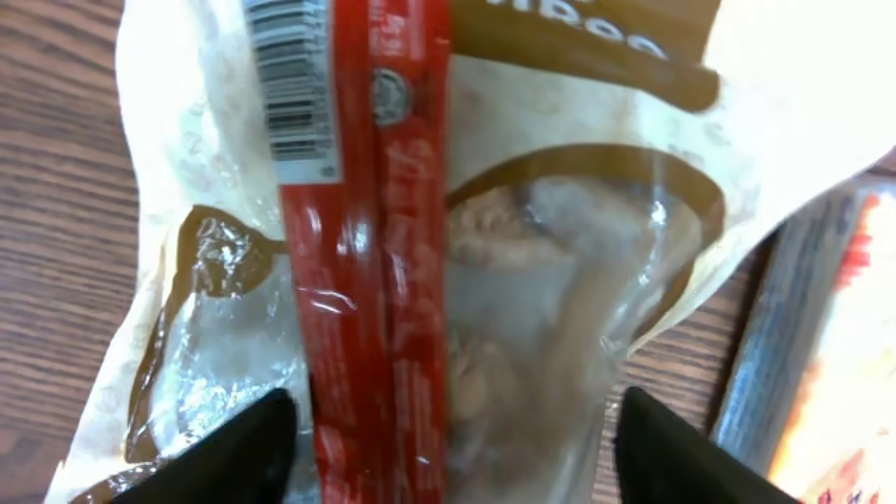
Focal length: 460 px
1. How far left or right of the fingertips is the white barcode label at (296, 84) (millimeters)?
left by 22 mm
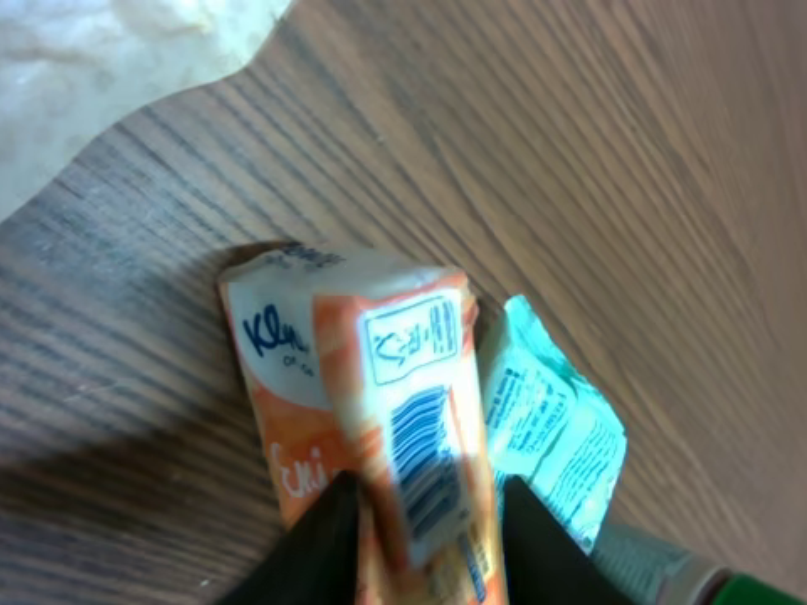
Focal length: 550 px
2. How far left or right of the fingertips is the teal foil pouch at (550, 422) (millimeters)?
right by 33 mm
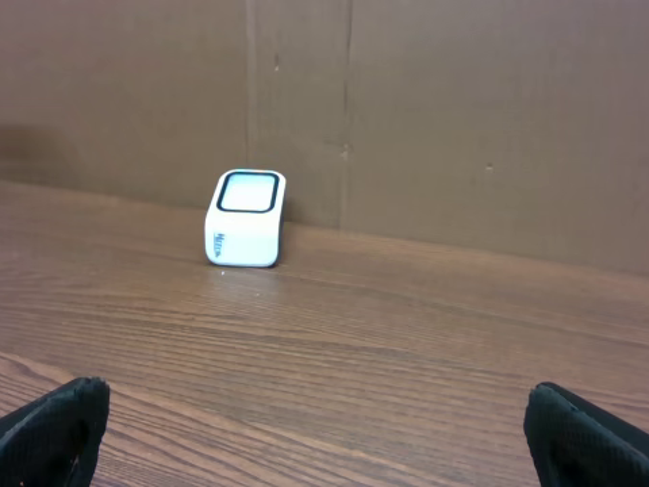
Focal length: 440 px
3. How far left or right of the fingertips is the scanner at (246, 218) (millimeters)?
left by 88 mm
